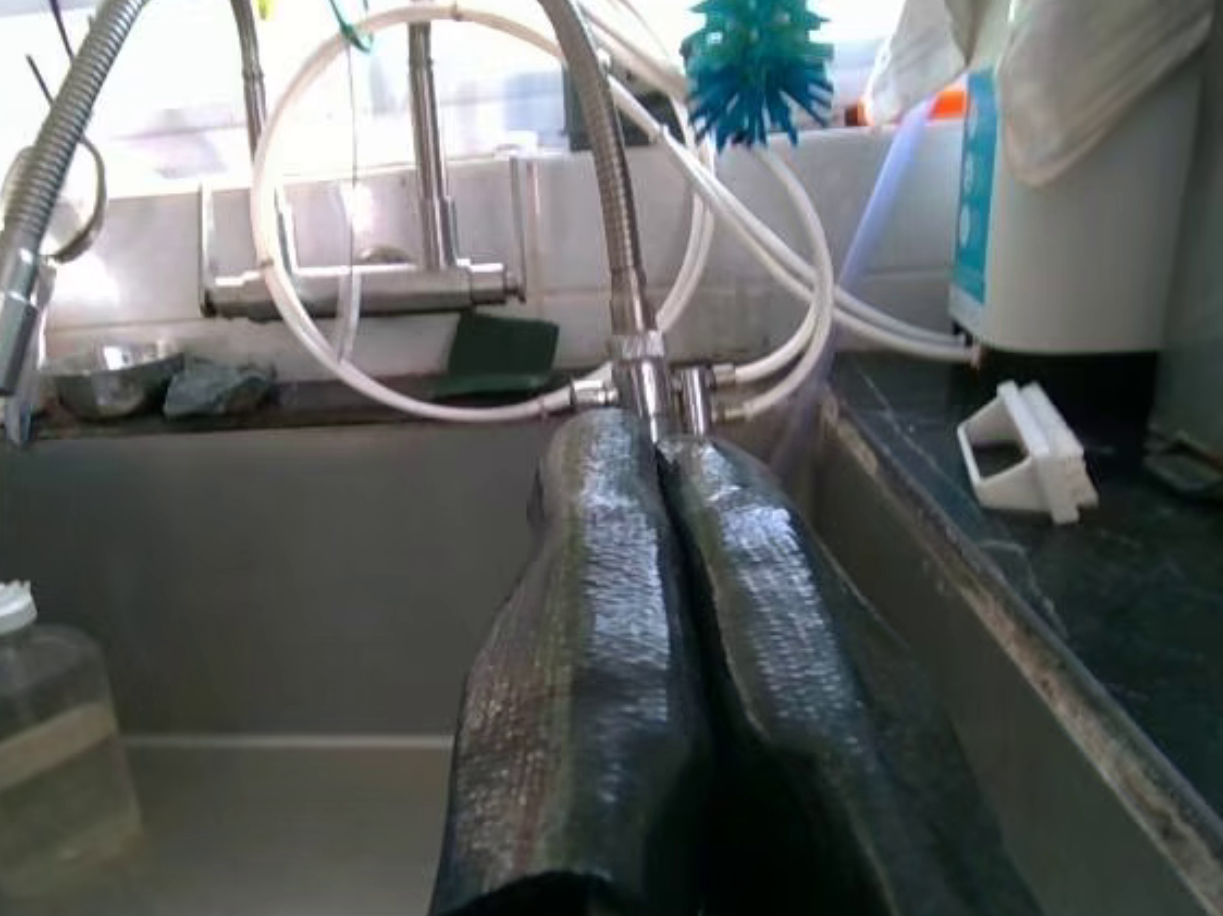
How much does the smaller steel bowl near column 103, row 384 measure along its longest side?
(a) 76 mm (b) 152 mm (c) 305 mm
(a) 76 mm
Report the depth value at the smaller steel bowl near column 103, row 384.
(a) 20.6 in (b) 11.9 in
(a) 20.6 in
